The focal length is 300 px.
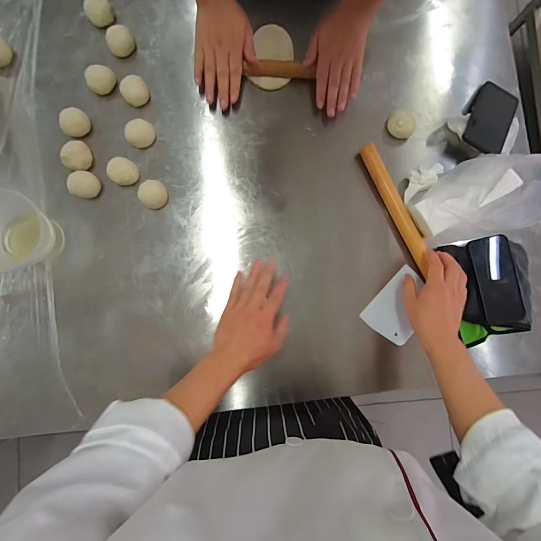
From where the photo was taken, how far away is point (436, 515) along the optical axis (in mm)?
246

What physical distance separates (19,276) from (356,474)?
0.562 meters

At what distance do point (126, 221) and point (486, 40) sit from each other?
2.482 feet

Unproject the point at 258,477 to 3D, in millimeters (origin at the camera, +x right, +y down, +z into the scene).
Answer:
(-11, 191, 280)

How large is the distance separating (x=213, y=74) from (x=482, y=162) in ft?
1.550

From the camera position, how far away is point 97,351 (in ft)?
1.670

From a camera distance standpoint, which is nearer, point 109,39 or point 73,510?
point 73,510

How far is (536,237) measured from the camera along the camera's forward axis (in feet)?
1.883

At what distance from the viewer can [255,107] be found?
0.565 metres

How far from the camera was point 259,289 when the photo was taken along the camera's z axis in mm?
462

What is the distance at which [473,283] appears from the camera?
53.1 centimetres

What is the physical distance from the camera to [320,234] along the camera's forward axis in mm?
551

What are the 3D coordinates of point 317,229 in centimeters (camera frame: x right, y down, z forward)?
(8.5, -7.4, 55.1)

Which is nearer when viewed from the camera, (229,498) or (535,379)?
(229,498)

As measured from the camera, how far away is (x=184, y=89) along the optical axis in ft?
1.820

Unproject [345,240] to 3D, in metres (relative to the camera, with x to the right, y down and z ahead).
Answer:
(0.135, -0.054, 0.547)

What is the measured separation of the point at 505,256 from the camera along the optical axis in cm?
52.8

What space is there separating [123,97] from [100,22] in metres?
0.153

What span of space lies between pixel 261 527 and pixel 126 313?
15.28 inches

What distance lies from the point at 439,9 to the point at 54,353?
96.6 centimetres

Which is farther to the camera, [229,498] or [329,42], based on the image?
[329,42]

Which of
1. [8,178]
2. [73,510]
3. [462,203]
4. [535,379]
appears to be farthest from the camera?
[535,379]

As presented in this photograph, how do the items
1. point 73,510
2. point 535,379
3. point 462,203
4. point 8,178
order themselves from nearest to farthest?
point 73,510 < point 462,203 < point 8,178 < point 535,379
